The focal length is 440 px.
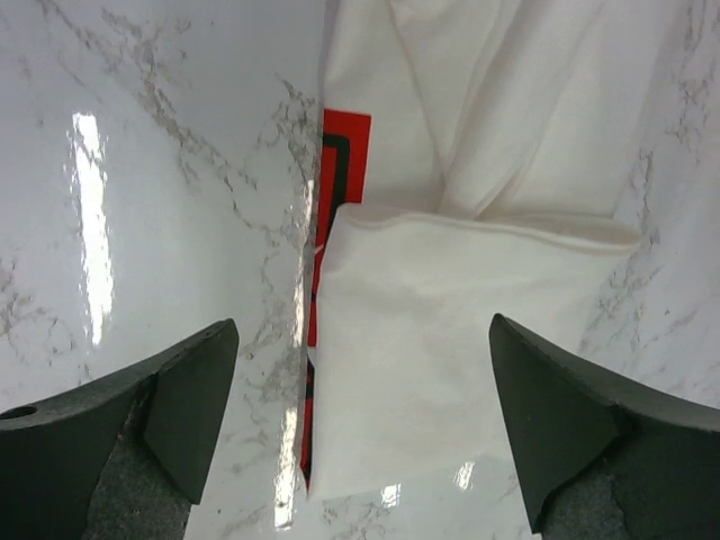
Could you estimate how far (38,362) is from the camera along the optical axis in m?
0.222

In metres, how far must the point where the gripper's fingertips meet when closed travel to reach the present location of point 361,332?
0.115

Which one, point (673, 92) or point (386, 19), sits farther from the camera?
point (673, 92)

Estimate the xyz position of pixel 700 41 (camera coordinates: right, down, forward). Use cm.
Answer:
(22.1, -15.3, 28.9)

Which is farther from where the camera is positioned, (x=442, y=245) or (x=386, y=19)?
(x=442, y=245)

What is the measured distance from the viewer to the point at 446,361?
0.288 metres

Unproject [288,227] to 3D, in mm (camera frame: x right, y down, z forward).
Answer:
(-42, -24, 240)

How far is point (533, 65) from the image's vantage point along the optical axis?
240 mm

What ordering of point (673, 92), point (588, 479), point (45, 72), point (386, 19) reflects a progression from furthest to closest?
point (673, 92), point (386, 19), point (45, 72), point (588, 479)

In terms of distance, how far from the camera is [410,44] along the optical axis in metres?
0.223

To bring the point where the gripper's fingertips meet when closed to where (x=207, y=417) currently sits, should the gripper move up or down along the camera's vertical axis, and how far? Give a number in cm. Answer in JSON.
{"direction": "down", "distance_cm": 2.2}

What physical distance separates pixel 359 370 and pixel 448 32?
0.197m

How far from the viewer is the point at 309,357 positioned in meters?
0.272

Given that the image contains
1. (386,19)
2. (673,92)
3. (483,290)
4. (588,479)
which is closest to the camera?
(588,479)

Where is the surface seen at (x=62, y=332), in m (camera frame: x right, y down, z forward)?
(-0.153, 0.031, 0.220)

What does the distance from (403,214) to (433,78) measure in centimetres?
7.5

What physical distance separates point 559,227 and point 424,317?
95 mm

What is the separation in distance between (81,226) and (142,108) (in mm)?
62

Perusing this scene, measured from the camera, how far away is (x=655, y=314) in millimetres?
399

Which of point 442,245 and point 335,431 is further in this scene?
point 335,431

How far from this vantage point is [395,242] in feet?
0.774

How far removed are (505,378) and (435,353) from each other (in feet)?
0.504

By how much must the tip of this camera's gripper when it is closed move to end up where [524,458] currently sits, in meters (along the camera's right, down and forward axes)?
(0.044, 0.031, -0.033)

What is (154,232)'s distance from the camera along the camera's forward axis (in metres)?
0.216

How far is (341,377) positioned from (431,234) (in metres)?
0.105

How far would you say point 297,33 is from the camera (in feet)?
0.666

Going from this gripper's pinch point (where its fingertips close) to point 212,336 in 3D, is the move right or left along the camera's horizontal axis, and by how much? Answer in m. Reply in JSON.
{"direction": "left", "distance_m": 0.041}
